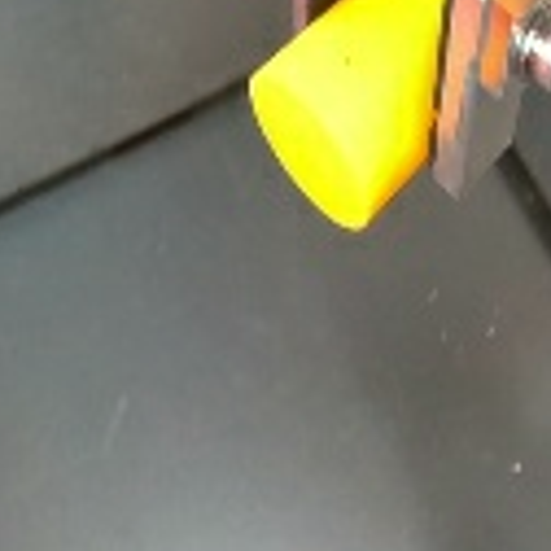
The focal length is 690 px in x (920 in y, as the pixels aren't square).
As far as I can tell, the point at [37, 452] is 26 cm from the camera.
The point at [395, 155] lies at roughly 13 cm from the camera.
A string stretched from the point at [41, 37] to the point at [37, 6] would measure 1 cm.
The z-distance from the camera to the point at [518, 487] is 23 cm.
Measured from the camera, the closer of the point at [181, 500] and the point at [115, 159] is the point at [181, 500].
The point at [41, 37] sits 29 cm from the camera.
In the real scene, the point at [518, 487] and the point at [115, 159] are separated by 20 cm, point to point.
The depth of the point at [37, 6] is 29 cm.
